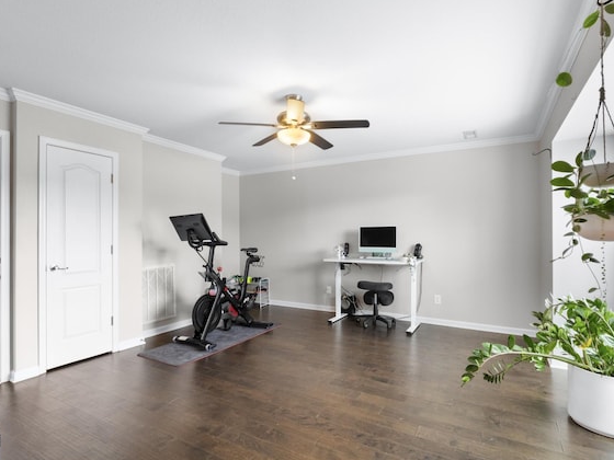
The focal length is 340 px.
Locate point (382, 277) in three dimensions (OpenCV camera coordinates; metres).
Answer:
(1.11, 0.71, 5.17)

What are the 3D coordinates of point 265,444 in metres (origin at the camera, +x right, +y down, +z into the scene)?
(-0.25, 1.30, 2.06)

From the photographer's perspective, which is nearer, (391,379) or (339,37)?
(339,37)

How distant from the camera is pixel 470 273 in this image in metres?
4.66

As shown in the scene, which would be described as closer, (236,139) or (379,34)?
(379,34)

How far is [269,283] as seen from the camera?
20.1ft

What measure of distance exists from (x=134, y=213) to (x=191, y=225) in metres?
0.73

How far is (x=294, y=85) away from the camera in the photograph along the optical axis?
2873 mm

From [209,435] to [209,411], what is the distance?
30 centimetres

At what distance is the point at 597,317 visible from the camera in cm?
226

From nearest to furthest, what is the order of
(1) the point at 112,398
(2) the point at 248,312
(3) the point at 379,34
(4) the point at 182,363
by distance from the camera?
(3) the point at 379,34 → (1) the point at 112,398 → (4) the point at 182,363 → (2) the point at 248,312

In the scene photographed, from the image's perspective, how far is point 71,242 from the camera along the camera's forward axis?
3.26m

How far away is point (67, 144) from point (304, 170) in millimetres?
3480

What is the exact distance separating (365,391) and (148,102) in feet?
10.6

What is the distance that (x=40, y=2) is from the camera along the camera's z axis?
1.82 m

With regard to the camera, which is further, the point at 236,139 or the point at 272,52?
the point at 236,139

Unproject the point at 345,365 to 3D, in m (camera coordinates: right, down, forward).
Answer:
(0.37, 1.31, 3.32)

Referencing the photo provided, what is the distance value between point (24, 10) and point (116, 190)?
2.01 meters

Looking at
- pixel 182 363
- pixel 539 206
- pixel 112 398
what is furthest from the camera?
pixel 539 206

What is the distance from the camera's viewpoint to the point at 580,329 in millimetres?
2299

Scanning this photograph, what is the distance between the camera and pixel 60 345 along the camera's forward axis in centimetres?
316

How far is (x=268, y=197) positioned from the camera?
6.20 meters

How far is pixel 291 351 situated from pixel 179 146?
3.09 meters
